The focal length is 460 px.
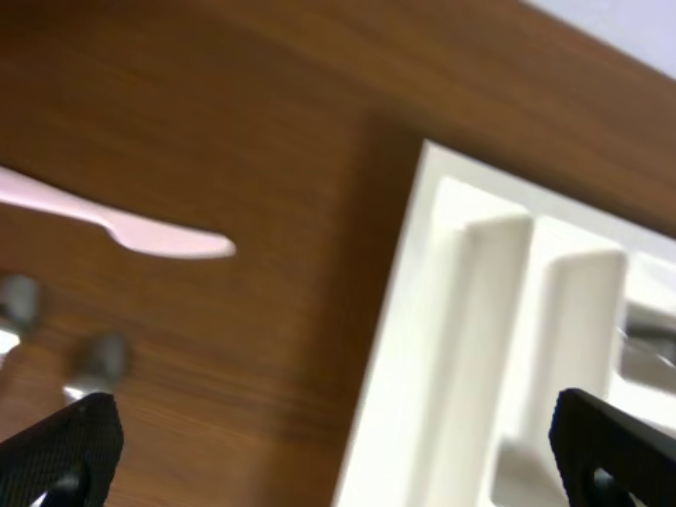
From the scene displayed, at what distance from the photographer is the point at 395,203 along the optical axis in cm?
35.5

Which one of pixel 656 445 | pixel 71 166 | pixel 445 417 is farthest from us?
pixel 445 417

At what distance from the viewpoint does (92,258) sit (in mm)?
297

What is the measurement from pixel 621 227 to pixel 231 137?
0.299m

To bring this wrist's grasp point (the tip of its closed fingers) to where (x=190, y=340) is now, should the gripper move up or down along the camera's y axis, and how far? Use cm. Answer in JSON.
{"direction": "down", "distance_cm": 2.3}

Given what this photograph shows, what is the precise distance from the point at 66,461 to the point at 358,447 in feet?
0.717

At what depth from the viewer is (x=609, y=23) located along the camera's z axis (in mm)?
419

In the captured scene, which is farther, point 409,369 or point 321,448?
point 409,369

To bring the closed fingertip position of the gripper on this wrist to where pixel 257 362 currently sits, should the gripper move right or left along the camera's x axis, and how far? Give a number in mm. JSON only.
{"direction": "left", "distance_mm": 54}

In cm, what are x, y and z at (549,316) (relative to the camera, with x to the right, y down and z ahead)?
(17.1, 5.1, 36.7)

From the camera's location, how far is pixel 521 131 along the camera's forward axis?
1.298ft

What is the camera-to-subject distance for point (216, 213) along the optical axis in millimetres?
321

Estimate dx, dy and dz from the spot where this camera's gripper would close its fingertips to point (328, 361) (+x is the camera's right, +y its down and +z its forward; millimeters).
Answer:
(-6, 42, 227)

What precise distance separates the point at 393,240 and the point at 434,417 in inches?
5.26

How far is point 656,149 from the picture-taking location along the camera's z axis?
0.430 meters

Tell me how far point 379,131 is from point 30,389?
11.68 inches

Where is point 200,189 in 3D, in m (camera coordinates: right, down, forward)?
(-0.096, -0.045, 0.321)

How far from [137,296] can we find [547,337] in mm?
308

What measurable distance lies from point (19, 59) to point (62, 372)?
211mm

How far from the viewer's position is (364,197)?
35.0 centimetres

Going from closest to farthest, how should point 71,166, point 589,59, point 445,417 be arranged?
point 71,166 → point 445,417 → point 589,59

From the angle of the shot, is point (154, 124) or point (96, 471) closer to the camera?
point (96, 471)

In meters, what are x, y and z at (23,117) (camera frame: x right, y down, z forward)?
(-0.208, -0.090, 0.300)

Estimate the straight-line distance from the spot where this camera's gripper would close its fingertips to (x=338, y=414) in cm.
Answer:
23.6

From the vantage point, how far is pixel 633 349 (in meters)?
0.375

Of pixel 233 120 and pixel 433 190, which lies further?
pixel 233 120

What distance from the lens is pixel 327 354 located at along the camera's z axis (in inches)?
12.73
